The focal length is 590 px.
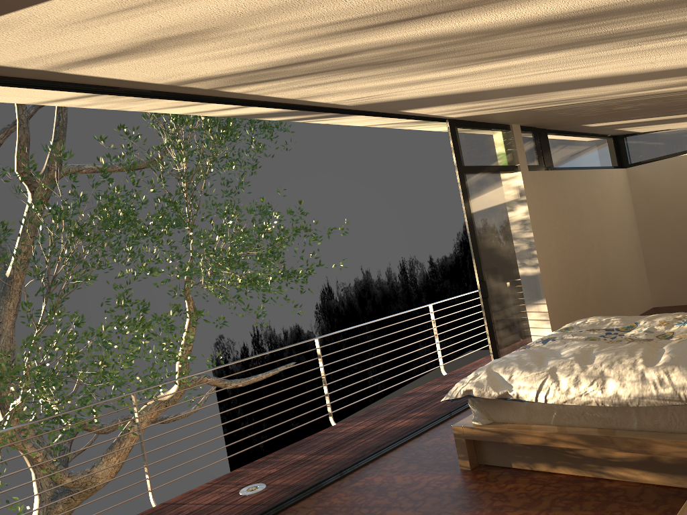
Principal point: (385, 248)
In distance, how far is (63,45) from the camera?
91.4 inches

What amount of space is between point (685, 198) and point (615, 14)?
625cm

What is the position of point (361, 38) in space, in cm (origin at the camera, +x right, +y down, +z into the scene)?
(-10, -88, 249)

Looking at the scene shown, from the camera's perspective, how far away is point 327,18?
219cm

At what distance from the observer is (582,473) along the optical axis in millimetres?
3165

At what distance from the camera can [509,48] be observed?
2.84 meters

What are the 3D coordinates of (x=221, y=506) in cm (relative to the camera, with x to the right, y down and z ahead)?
(-102, 161, 370)

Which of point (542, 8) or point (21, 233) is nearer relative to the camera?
point (542, 8)

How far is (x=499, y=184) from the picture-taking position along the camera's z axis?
5816mm

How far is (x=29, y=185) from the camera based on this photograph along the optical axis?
408 inches

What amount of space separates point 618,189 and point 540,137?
1.97 m

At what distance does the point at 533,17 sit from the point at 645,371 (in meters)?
1.78

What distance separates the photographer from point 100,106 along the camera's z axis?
3.73m

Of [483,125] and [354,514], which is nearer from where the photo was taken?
[354,514]

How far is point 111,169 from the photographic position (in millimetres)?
11525

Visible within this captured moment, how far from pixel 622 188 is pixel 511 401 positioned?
220 inches

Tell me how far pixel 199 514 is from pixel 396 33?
303 cm

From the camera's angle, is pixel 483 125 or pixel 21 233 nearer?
pixel 483 125

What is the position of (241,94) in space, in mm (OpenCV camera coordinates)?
(-854, -923, 3543)

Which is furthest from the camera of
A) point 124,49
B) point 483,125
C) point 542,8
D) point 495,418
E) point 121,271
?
point 121,271

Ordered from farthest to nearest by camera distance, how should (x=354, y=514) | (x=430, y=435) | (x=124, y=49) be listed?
(x=430, y=435), (x=354, y=514), (x=124, y=49)

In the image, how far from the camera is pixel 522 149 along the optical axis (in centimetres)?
619

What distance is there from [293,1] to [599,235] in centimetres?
611
